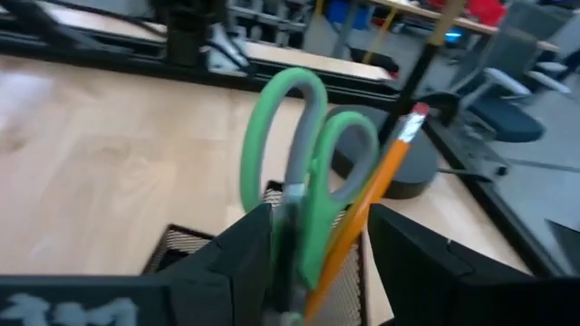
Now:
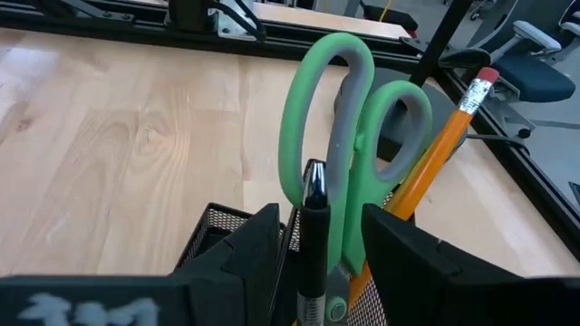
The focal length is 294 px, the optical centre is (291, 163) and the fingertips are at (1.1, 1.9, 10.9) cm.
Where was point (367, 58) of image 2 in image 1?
[319, 90]
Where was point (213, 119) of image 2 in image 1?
[202, 147]
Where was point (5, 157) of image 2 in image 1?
out of view
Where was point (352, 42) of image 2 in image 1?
[308, 76]
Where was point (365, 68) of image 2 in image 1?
[318, 99]
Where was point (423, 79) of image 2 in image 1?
[396, 116]
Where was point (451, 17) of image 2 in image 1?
[422, 61]
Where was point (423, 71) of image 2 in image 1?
[397, 110]
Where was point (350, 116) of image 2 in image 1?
[305, 142]
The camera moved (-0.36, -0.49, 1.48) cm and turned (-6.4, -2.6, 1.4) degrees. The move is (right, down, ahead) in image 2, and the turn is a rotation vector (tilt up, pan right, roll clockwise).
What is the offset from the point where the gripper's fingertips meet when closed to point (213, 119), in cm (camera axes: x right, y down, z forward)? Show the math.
Same point in image 1: (202, 147)
Lens distortion: small
With the camera's turn undone = (202, 147) rotated by (6.4, 2.6, -1.4) degrees = (215, 116)
Parallax in y = 116 − 119 = -3 px, too small to triangulate
Depth by eye ≈ 29.3 cm
Right of the camera = (x − centre x) × depth / focal length = (213 − 291) × 29.3 / 294 = -7.8 cm
Down from the camera = (y − centre y) × depth / focal length = (119 − 163) × 29.3 / 294 = -4.4 cm
From the fingertips = (right, down, depth) − fingertips = (-7.8, -4.4, 29.3) − (1.1, 1.9, 10.9) = (-8.9, -6.3, 18.4) cm
Would closing now pinch that exact spot? no
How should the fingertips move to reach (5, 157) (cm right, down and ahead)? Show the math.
Same point in image 1: out of view, so can't triangulate
Depth by eye ≈ 22.0 cm
Right of the camera ≈ -21.6 cm
Down from the camera ≈ -0.5 cm
From the fingertips = (right, down, depth) − fingertips = (-21.6, -0.5, 22.0) − (1.1, 1.9, 10.9) = (-22.7, -2.4, 11.1) cm
Would closing now pinch that exact spot? no
